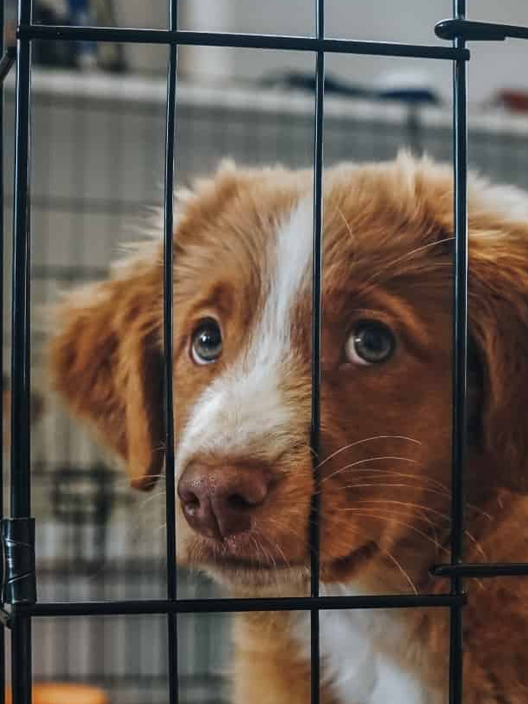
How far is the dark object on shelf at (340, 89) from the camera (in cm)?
250.6
